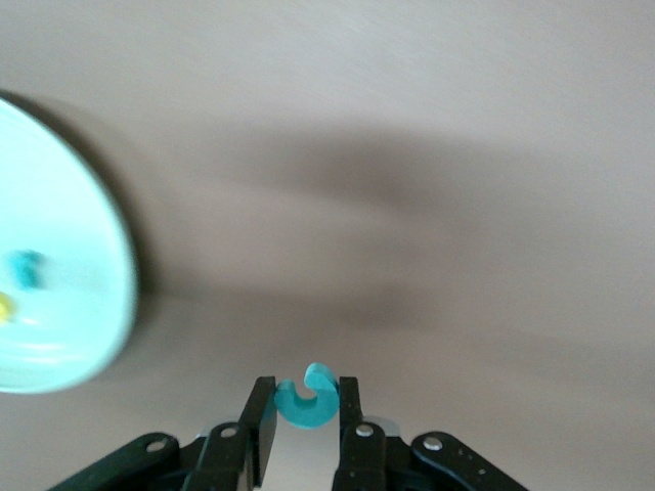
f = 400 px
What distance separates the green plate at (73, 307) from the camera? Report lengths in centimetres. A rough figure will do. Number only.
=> 26
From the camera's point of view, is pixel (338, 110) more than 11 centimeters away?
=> Yes.
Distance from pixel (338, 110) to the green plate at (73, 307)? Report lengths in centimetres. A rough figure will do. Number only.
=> 21
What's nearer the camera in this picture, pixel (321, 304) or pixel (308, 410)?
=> pixel (308, 410)
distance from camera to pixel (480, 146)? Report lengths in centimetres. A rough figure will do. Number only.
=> 21
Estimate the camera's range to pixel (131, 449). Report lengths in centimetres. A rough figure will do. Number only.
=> 11
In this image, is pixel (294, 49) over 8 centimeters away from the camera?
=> Yes.
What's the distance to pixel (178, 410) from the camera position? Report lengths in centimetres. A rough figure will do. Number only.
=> 29
